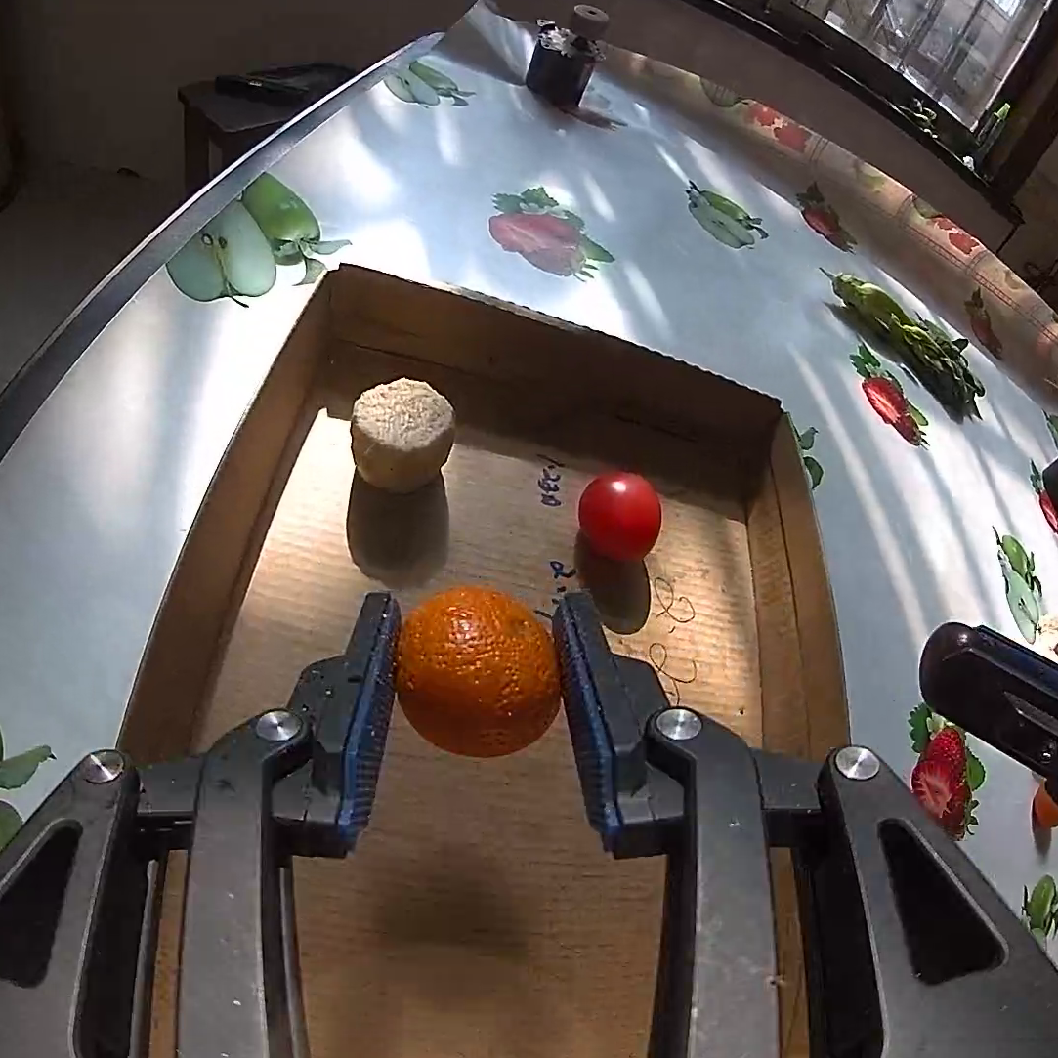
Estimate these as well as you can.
Which one's nearer, the cardboard tray or the red tomato?
The cardboard tray is the nearer one.
The beige chunk seen at (x=402, y=422) — how wide is it in reality?
Just about 3.2 cm.
For a 6 cm opening, is the red tomato narrow enough? Yes or no?
Yes
How far is the beige chunk seen at (x=402, y=422) away from the cardboard tray seen at (x=478, y=929)?
It comes to 15.5 cm.
Tell me the distance from the camera to the orange seen at (x=478, y=687).
9.7 cm from the camera.
